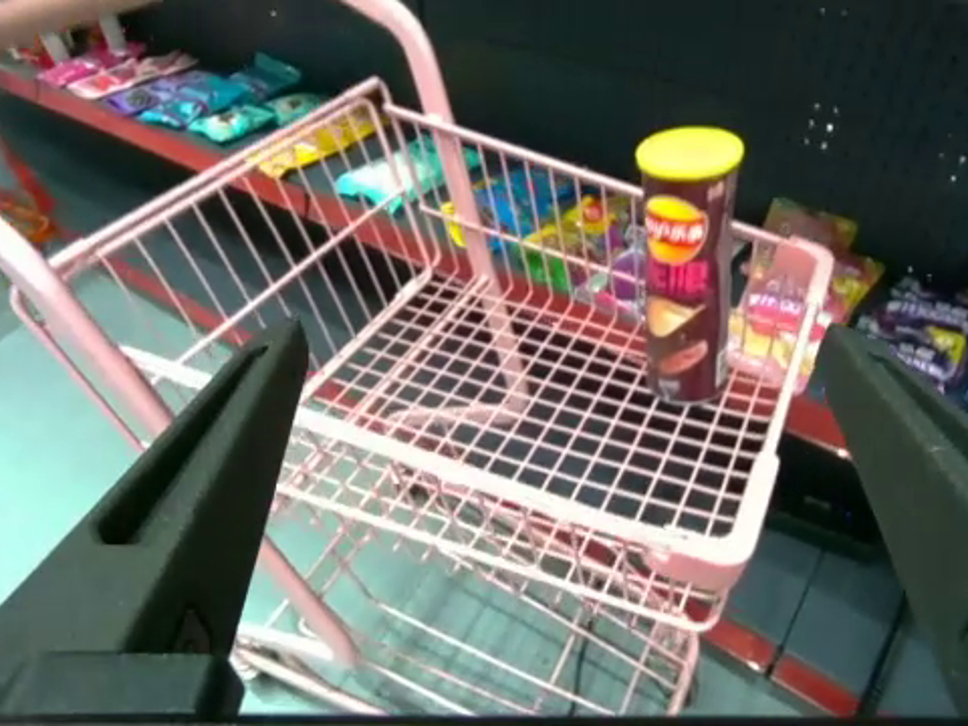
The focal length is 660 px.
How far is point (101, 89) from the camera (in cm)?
131.2
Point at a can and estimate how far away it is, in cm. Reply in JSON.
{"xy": [690, 154], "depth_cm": 43.2}
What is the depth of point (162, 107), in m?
1.208
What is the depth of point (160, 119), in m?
1.197
